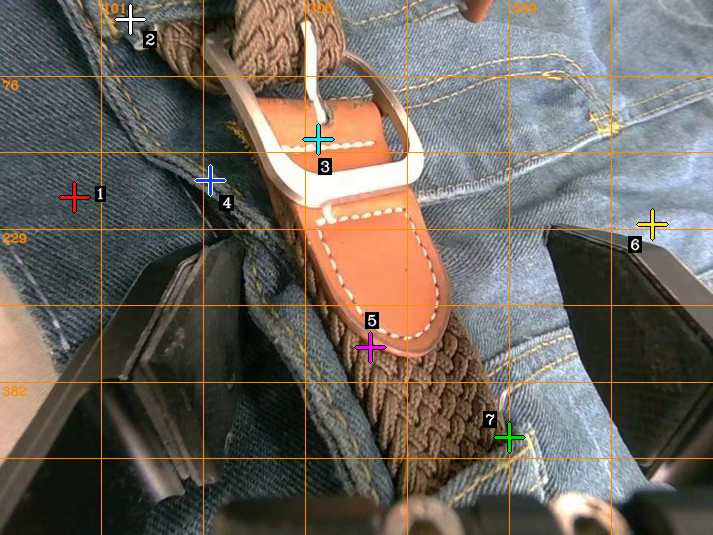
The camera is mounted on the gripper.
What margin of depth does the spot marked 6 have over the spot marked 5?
Around 7.4 centimetres.
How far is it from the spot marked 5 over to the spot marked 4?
Around 4.9 centimetres.
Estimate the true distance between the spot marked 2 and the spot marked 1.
Around 3.8 centimetres.
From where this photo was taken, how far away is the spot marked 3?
Around 9.4 centimetres.
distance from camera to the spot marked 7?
Around 9.5 centimetres.
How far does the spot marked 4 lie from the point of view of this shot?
Around 9.3 centimetres.
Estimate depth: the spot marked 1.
Around 8.9 centimetres.
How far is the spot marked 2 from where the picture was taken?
Around 8.9 centimetres.
